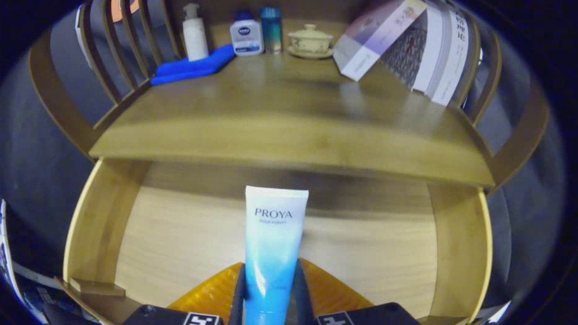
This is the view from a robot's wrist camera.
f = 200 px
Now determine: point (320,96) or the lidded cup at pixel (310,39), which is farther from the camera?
The lidded cup at pixel (310,39).
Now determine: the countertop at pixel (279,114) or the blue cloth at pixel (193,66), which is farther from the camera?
The blue cloth.
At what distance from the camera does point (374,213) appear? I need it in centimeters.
25.3 centimeters.
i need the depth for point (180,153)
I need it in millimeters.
163 millimeters.
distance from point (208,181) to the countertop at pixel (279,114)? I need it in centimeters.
16.6 centimeters.
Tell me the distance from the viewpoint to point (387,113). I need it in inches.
8.2 inches.
